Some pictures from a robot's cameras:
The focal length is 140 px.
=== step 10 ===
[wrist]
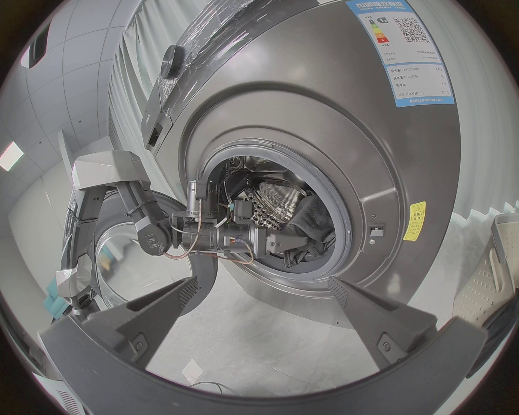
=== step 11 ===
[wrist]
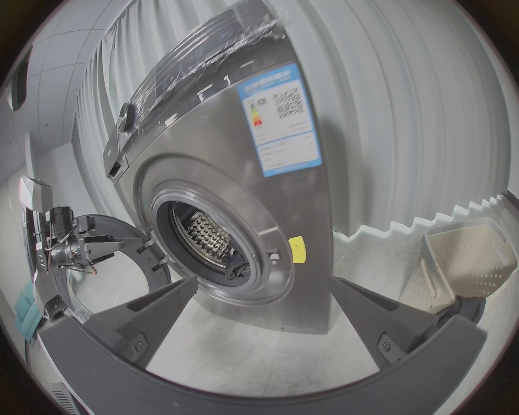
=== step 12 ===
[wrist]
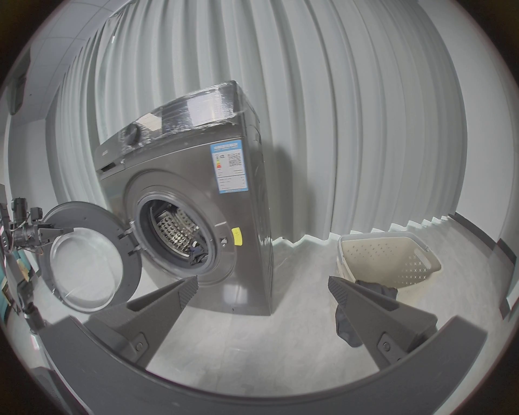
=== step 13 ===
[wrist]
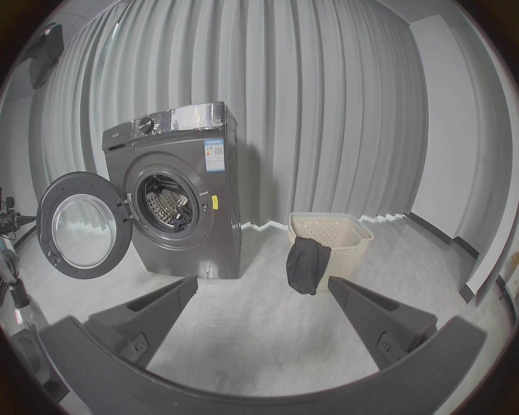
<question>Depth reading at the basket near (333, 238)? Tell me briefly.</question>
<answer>0.786 m or so.</answer>
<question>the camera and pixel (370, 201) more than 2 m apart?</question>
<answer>Nope.</answer>
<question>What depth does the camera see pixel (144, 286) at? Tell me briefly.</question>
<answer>It's 0.608 m away.</answer>
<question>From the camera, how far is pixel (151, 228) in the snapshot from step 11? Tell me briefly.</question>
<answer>The depth is 0.372 m.</answer>
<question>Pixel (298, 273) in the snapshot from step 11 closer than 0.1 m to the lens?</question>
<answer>Nope.</answer>
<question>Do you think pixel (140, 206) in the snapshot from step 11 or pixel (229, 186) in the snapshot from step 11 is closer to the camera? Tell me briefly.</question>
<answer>Pixel (229, 186) in the snapshot from step 11 is closest.</answer>
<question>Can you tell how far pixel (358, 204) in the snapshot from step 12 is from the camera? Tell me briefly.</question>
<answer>Around 0.915 m.</answer>
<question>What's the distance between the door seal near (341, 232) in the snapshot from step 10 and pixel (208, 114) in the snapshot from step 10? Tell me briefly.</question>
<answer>I get 0.260 m.</answer>
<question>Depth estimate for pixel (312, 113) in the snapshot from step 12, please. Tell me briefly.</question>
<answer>That's 0.720 m.</answer>
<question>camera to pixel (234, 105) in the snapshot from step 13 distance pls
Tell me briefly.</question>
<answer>Roughly 0.836 m from the viewpoint.</answer>
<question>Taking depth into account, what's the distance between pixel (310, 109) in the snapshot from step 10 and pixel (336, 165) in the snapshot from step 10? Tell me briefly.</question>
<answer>That's roughly 0.066 m.</answer>
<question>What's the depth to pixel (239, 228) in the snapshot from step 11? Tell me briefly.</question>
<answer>0.237 m from the camera.</answer>
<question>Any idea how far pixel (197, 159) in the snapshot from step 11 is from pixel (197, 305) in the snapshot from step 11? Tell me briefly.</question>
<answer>They're about 0.840 m apart.</answer>
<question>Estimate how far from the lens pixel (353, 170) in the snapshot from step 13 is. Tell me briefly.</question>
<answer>It's roughly 1.091 m from the lens.</answer>
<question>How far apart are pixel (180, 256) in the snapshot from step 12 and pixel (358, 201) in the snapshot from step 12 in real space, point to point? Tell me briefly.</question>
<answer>I get 1.151 m.</answer>
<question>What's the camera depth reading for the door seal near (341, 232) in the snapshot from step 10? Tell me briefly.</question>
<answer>0.177 m.</answer>
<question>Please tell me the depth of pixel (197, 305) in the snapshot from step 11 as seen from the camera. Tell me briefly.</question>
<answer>0.666 m.</answer>
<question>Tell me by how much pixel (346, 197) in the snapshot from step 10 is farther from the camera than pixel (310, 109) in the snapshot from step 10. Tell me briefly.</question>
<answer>0.035 m.</answer>
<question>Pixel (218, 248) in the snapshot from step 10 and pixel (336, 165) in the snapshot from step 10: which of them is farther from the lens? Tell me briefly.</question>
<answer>The more distant is pixel (218, 248) in the snapshot from step 10.</answer>
